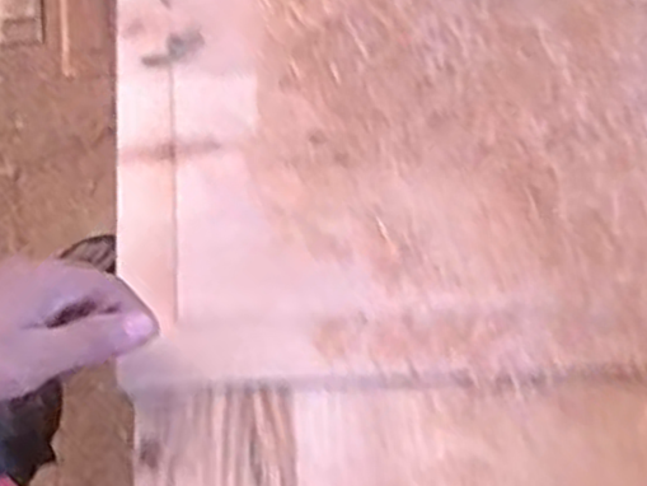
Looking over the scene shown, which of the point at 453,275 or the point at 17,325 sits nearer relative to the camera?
the point at 17,325

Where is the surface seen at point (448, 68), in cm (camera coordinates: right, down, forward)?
(8.9, -12.6, 68.6)

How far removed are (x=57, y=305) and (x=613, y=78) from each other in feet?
1.444

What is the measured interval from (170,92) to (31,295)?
0.817 ft

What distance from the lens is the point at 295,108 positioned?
2.208 ft

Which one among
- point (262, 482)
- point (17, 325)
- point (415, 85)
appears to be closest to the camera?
point (17, 325)

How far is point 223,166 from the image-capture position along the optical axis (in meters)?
0.660

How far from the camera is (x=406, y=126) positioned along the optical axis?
2.211 ft

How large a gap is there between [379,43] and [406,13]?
0.031 m

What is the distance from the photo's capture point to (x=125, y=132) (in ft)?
2.179

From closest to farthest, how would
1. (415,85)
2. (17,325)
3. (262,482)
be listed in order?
(17,325)
(262,482)
(415,85)

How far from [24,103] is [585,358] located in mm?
1224

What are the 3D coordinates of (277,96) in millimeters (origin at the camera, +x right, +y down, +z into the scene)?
(-33, -105, 674)

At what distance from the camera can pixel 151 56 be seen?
2.229 feet

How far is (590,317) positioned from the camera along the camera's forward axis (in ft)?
2.162

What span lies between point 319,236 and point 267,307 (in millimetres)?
61

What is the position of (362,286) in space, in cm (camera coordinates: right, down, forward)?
(2.5, 2.8, 64.6)

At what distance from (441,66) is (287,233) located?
166mm

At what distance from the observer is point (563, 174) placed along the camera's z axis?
677 mm

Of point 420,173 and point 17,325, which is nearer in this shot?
point 17,325

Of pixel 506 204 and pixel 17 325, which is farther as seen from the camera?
pixel 506 204

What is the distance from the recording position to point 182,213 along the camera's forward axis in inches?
25.42

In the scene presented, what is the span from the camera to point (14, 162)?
1583 mm
